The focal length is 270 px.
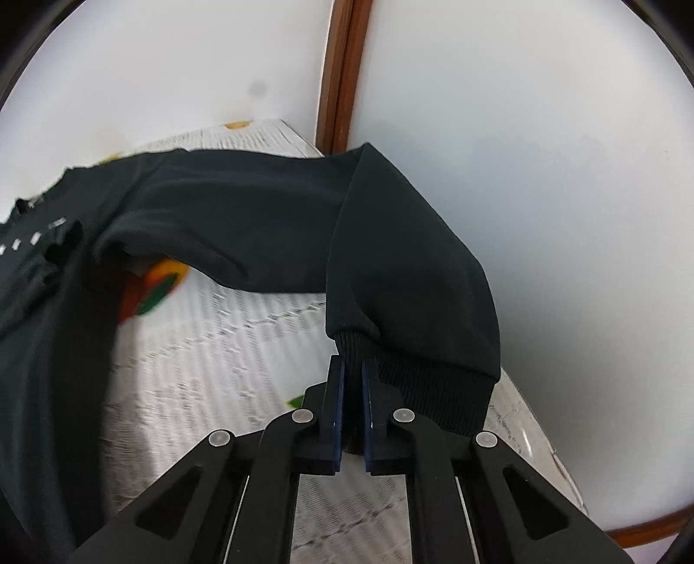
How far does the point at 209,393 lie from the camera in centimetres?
12.3

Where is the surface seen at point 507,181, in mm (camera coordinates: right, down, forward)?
(174, -128, 247)

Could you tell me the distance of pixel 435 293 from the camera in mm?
147

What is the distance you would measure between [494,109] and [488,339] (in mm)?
263

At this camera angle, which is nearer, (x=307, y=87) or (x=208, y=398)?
(x=208, y=398)

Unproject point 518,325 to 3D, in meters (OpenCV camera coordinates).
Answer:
(0.208, 0.039, 0.291)

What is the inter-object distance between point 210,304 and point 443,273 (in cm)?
14.7

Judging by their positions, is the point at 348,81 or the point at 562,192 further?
the point at 348,81

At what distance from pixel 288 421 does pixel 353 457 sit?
2.52 inches

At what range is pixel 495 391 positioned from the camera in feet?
0.502

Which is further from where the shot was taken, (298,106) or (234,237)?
(298,106)

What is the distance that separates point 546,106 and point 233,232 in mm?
320

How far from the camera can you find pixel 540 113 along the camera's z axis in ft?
0.581

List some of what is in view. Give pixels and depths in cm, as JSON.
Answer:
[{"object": "cloth", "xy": [243, 368], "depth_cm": 13.6}, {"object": "brown wooden post", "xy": [340, 73], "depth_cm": 36.9}]

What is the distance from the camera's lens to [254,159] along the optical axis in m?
0.251

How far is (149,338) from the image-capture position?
0.443ft

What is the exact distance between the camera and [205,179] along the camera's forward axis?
0.196 meters

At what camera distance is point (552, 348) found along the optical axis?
0.253 metres
